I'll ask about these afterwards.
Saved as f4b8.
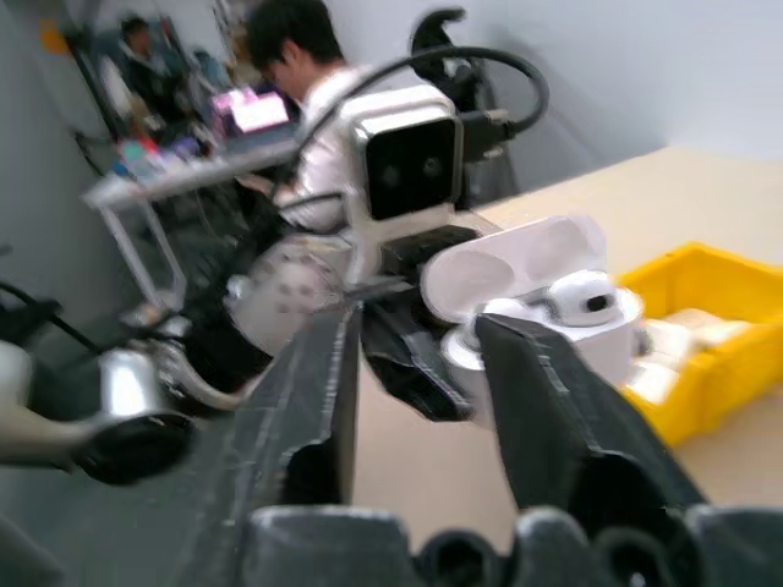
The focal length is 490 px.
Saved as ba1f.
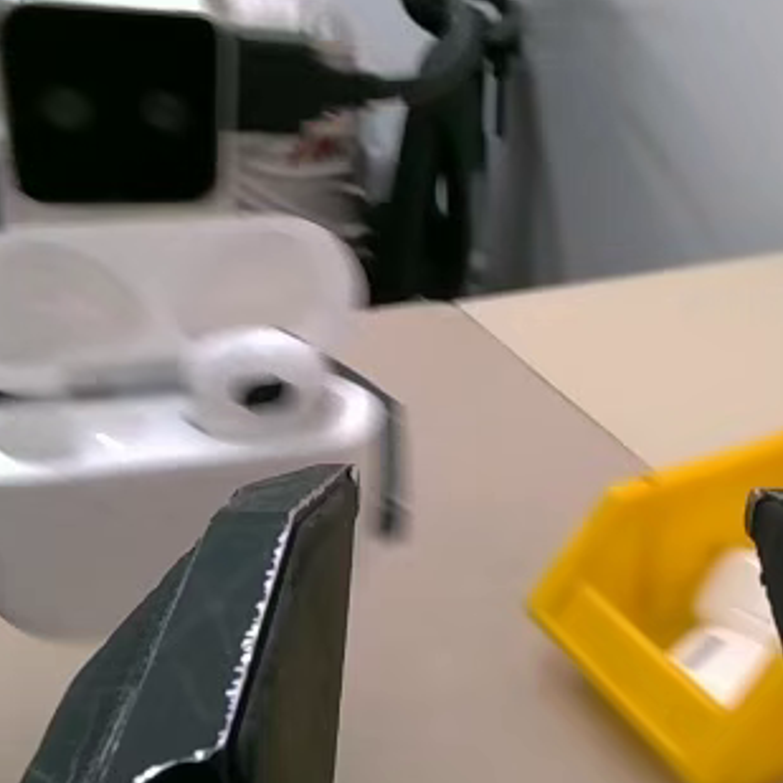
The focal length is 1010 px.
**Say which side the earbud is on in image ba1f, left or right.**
Left.

